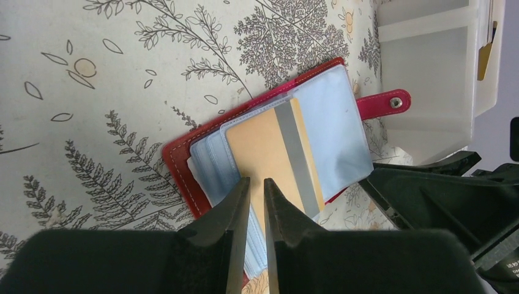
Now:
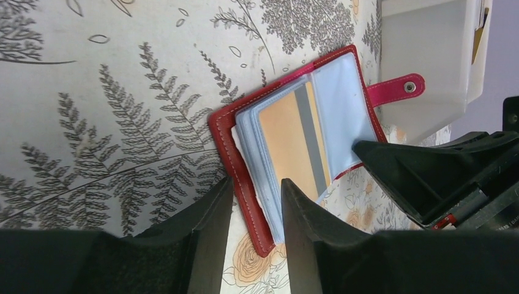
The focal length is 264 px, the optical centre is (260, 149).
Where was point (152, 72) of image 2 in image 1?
[121, 138]
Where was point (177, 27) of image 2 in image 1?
[145, 88]
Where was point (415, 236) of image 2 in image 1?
on the gripper
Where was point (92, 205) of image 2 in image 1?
hidden
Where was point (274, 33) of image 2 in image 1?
[254, 72]
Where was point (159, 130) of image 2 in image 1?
[132, 192]
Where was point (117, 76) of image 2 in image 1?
[84, 149]
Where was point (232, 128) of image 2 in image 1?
moved
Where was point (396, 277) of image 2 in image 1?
on the gripper
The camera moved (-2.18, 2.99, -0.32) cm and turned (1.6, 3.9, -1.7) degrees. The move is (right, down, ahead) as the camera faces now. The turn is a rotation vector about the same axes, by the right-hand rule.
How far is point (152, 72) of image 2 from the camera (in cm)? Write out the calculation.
In image 1: (121, 138)
Lens distortion: small
Without the rotation = (121, 138) rotated by (-1.6, -3.9, 1.7) degrees = (98, 141)
Shift in y = 141 − 72 = 69 px
Pixels from centre = 141 − 149 = -8 px
Depth = (focal length × move down − pixels from centre × move ahead) ÷ shift = (264 × 2.99 − (-8) × (-0.32)) ÷ 69 = (789.36 − 2.56) ÷ 69 = 786.8 ÷ 69 = 11.4 cm
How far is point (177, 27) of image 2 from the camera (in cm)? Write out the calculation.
In image 1: (145, 88)
Lens distortion: small
Without the rotation = (145, 88) rotated by (-1.6, -3.9, 1.7) degrees = (126, 90)
Shift in y = 90 − 27 = 63 px
Pixels from centre = 90 − 149 = -59 px
Depth = (focal length × move down − pixels from centre × move ahead) ÷ shift = (264 × 2.99 − (-59) × (-0.32)) ÷ 63 = (789.36 − 18.88) ÷ 63 = 770.48 ÷ 63 = 12.2 cm
